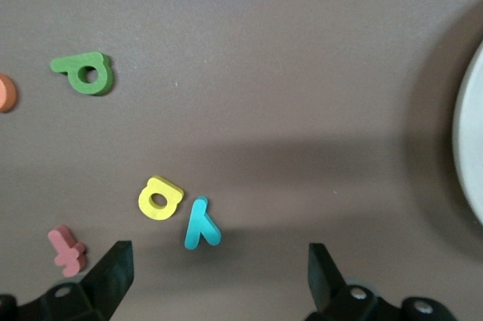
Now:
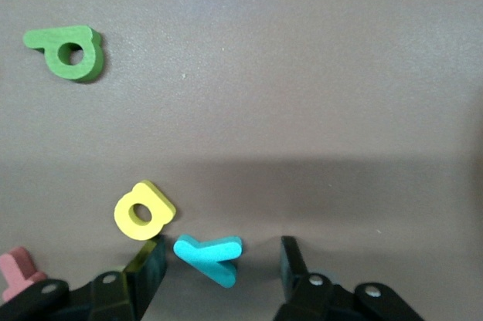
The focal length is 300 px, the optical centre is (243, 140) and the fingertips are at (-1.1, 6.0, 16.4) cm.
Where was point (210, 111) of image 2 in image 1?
[199, 110]
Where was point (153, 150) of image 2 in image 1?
[158, 145]
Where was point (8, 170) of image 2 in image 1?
[46, 167]
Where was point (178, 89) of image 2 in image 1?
[172, 95]
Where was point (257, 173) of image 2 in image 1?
[240, 156]
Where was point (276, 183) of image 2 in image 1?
[255, 162]
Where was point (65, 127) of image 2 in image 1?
[87, 131]
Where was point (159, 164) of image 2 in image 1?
[163, 154]
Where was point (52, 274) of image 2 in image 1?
[88, 243]
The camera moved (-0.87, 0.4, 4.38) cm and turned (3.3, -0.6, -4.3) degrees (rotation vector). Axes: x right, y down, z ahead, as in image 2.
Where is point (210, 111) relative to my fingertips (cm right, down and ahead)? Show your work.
Match in image 1: (199, 110)
Lens distortion: small
With the camera's turn undone = (199, 110) rotated by (-3.3, 0.6, 4.3) degrees = (204, 124)
Parallax in y = 124 - 111 = 13 px
Pixels from centre = 124 - 140 = -16 px
Depth = (focal length × move down - pixels from centre × move ahead) / parallax = (300 × 0.4 - (-16) × 4.38) / 13 = (120 - (-70.08)) / 13 = 190.08 / 13 = 14.6 cm
Right of the camera = (x - centre x) × depth / focal length = (210 - 243) × 14.6 / 300 = -1.6 cm
Down from the camera = (y - centre y) × depth / focal length = (111 - 140) × 14.6 / 300 = -1.4 cm
From the fingertips = (right, down, depth) - fingertips = (-1.6, -1.4, 14.6) - (-1.1, 6.0, 16.4) = (-0.5, -7.4, -1.8) cm
Would the fingertips close on that exact spot? no
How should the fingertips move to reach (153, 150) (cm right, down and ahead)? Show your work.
Match in image 1: (158, 145)
Lens distortion: small
With the camera's turn undone = (158, 145) rotated by (-3.3, 0.6, 4.3) degrees = (160, 156)
Parallax in x = 160 - 153 = 7 px, too small to triangulate
Estimated depth ≈ 14.8 cm
Right of the camera = (x - centre x) × depth / focal length = (153 - 243) × 14.8 / 300 = -4.4 cm
Down from the camera = (y - centre y) × depth / focal length = (150 - 140) × 14.8 / 300 = 0.5 cm
From the fingertips = (right, down, depth) - fingertips = (-4.4, 0.5, 14.8) - (-1.1, 6.0, 16.4) = (-3.3, -5.5, -1.6) cm
Would the fingertips close on that exact spot? no
